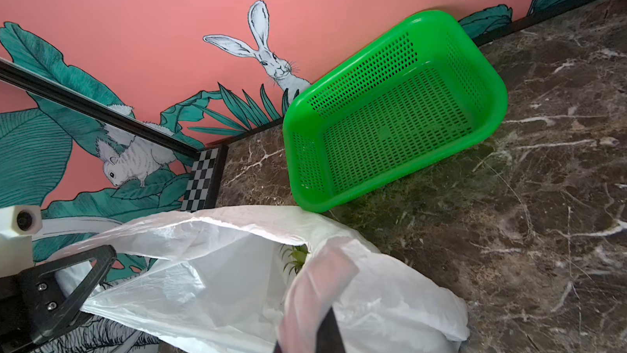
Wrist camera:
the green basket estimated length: 38 centimeters.
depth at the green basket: 54 centimeters.
